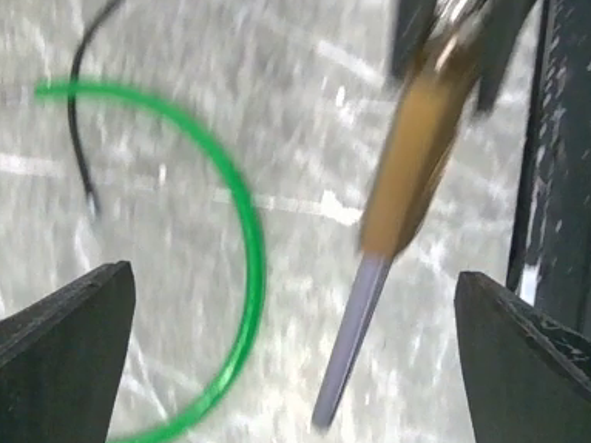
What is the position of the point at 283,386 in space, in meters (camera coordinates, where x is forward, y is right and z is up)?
(0.465, -0.008, -0.114)

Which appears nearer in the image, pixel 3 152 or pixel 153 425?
pixel 153 425

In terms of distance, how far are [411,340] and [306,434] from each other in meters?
0.096

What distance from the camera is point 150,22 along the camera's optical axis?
514mm

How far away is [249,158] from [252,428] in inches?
7.49

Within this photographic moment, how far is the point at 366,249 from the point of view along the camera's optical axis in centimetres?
16.2

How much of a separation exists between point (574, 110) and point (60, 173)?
1.243ft

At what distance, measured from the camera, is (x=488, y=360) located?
4.67 inches

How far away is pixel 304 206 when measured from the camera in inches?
18.84

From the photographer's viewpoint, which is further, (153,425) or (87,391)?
(153,425)

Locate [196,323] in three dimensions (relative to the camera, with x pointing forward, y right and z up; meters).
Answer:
(0.479, -0.070, -0.072)

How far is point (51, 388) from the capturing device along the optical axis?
10.6 centimetres

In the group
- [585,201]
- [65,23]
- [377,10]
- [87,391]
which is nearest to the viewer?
[87,391]

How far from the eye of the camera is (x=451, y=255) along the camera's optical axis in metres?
0.459

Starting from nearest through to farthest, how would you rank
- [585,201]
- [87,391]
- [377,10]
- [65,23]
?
[87,391] → [585,201] → [377,10] → [65,23]

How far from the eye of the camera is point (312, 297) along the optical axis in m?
0.470

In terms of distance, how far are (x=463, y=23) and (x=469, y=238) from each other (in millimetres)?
320

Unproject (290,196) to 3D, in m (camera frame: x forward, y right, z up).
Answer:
(0.481, -0.003, 0.018)

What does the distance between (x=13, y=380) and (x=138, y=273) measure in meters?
0.405

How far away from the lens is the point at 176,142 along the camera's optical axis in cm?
49.9

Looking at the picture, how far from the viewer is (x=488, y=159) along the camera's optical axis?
0.463m

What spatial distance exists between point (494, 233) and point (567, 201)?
0.178 feet

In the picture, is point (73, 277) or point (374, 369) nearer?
point (374, 369)
